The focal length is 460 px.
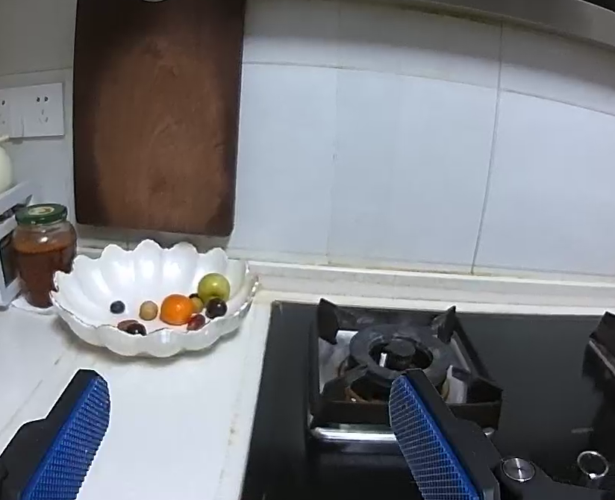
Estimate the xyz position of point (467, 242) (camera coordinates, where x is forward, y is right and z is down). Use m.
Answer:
(0.749, 0.272, -0.012)

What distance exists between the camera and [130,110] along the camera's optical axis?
640mm

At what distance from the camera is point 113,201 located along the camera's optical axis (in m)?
0.69

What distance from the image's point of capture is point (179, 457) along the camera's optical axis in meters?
0.40

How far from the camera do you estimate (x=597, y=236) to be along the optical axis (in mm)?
746

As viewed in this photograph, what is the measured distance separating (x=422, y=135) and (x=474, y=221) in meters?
0.17

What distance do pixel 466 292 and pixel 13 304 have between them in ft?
2.44

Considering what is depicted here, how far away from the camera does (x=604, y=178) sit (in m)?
0.71

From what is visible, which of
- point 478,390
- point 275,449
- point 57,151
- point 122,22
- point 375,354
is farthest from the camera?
point 57,151

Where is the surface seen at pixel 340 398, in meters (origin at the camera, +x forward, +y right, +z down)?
(0.445, 0.035, 0.147)

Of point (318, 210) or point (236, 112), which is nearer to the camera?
point (236, 112)

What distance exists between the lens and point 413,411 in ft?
0.34

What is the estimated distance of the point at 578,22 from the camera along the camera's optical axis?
0.52 metres

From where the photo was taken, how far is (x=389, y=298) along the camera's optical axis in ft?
2.50

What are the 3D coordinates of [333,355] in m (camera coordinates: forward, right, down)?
(0.576, 0.035, 0.134)

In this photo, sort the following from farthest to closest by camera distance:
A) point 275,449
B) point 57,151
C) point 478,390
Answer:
point 57,151
point 478,390
point 275,449

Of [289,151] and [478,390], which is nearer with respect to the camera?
[478,390]

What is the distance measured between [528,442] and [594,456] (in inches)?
3.32

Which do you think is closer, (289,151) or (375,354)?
(375,354)

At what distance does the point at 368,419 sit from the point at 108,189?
0.53 meters

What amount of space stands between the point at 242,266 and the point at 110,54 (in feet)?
1.26

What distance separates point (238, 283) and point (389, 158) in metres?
0.30

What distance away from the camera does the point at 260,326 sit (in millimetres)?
644
